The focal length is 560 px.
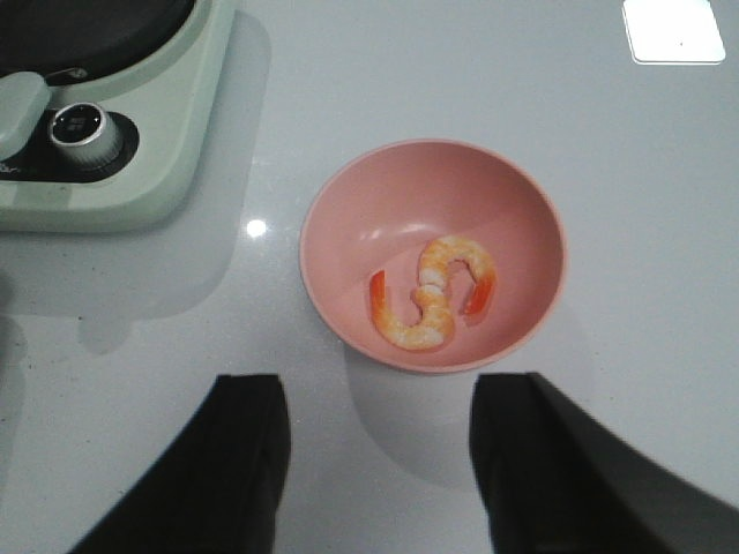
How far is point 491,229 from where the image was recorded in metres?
0.318

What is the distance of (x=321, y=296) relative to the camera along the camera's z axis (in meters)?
0.279

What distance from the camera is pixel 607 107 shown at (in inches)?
15.60

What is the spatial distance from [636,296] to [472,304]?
0.099 meters

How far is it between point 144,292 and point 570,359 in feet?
0.832

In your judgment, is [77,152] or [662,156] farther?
[662,156]

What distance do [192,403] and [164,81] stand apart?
7.67 inches

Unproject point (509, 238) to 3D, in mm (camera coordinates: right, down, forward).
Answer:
(74, -15, 310)

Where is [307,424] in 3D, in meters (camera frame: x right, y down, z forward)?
(-0.036, 0.085, 0.304)

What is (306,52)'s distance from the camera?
0.442 metres

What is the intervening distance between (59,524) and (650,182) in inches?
15.32

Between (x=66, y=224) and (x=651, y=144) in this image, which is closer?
(x=66, y=224)

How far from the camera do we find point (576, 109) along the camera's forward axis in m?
0.397

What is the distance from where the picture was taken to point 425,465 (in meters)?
0.289

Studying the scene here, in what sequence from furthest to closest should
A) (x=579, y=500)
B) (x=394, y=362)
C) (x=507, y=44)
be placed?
1. (x=507, y=44)
2. (x=394, y=362)
3. (x=579, y=500)

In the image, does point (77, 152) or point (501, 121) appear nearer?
point (77, 152)

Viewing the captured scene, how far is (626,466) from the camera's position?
76 mm

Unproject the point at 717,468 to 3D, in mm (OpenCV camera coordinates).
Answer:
(169, 100, 280)

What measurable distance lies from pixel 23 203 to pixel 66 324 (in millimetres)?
75

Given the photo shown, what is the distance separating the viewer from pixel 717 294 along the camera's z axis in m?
0.323

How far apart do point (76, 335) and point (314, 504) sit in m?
0.175

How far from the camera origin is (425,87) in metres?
0.417

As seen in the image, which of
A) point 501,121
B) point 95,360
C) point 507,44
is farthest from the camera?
point 507,44
